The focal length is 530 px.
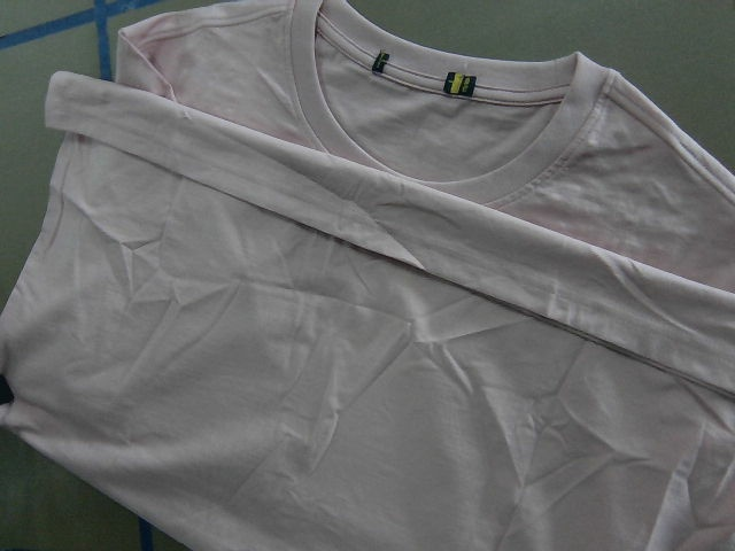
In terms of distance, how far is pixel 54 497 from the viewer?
1.265ft

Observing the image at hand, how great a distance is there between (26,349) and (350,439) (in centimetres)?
25.5

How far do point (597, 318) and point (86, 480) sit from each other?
1.150ft

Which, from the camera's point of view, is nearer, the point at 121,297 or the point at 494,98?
the point at 494,98

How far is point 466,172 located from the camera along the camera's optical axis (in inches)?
12.15

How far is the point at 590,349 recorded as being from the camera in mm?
287

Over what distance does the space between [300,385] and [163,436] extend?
0.344ft

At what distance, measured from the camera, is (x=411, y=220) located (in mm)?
313

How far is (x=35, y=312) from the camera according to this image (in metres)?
0.389

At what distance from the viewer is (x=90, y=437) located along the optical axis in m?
0.371

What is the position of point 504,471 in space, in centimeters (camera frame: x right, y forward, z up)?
(7.6, 29.7, -11.0)

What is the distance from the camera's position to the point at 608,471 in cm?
28.2

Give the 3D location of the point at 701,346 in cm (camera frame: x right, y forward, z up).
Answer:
(17.0, 27.1, -3.7)

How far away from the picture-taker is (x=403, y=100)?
318 mm

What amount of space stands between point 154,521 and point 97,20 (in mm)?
349

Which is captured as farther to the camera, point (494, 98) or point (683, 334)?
point (494, 98)

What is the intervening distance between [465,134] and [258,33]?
0.149m

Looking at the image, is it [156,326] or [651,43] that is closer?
[651,43]

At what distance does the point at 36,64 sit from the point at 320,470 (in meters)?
0.355

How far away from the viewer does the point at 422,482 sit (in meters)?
0.308

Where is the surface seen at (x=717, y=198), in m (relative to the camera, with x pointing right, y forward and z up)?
(0.178, 0.271, 0.039)
